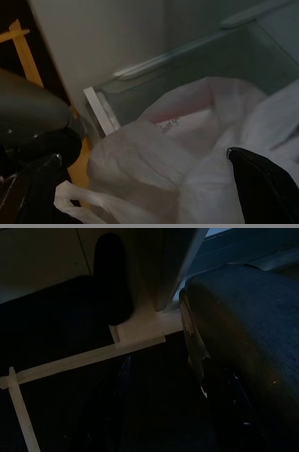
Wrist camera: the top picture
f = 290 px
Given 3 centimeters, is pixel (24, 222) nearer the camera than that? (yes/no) no
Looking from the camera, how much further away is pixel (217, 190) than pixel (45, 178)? 2.6 centimeters
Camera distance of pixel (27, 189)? 8.1 centimeters
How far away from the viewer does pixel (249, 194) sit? 9.9 centimeters
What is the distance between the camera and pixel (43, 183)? 8.9 centimeters
